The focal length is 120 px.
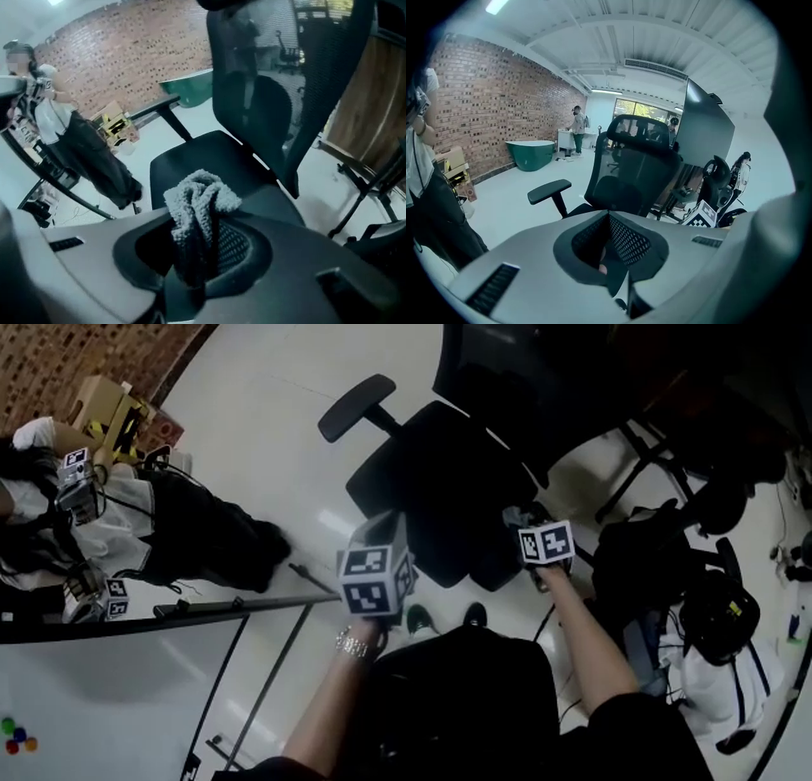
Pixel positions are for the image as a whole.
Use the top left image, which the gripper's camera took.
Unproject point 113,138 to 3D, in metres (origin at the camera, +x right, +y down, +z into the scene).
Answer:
(-1.633, -0.392, 1.844)

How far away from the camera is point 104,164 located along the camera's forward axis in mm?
895

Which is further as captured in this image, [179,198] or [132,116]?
[132,116]

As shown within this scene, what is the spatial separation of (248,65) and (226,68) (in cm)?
9.3

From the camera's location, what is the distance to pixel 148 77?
6.848 feet

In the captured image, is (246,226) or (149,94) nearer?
(246,226)

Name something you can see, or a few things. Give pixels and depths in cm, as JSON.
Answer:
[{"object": "grey terry cloth", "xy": [198, 201], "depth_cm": 9.1}]

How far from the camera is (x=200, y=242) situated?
9.0 cm

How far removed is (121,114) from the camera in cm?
183.8

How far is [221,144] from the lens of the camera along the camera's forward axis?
1.981ft

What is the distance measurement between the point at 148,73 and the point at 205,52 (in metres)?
1.703

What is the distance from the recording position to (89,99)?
1587mm

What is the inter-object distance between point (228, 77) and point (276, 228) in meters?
0.417

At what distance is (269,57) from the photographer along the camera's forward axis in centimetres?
19.0

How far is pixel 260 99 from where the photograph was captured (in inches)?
10.95

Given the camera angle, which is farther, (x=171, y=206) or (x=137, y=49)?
(x=137, y=49)

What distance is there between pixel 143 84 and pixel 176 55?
1.097m

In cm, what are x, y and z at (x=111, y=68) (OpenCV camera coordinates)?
(-179.3, -179.4, 155.5)
